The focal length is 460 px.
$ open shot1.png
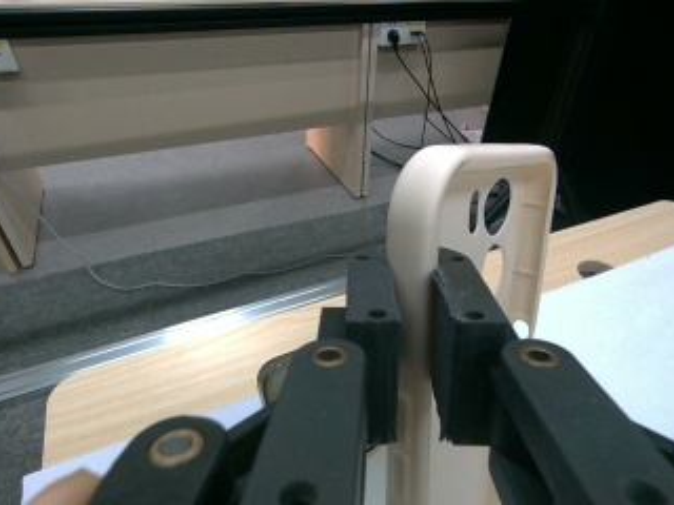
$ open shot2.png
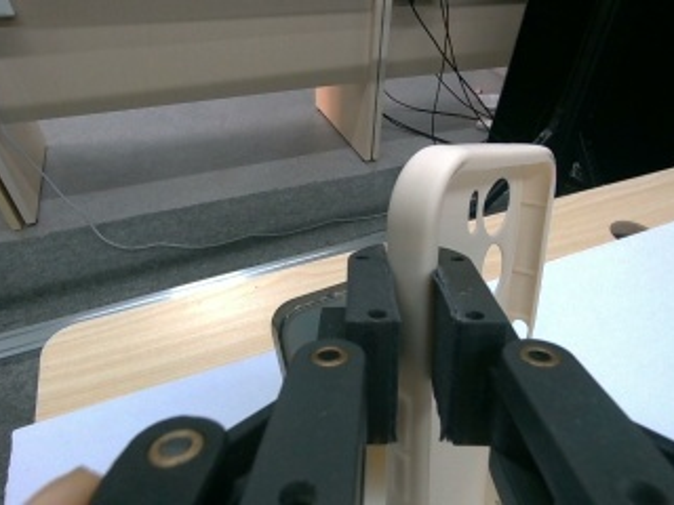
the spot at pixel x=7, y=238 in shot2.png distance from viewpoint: 1.47 metres
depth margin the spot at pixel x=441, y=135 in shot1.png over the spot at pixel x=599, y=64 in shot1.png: 0.84 metres
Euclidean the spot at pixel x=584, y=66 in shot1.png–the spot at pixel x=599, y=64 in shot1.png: 0.04 metres
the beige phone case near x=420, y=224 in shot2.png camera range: 0.10 metres
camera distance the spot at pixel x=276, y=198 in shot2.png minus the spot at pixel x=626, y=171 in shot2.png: 0.34 metres
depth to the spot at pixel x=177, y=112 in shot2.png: 2.16 metres
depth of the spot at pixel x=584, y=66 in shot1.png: 1.24 metres
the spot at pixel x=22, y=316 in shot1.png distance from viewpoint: 1.37 metres
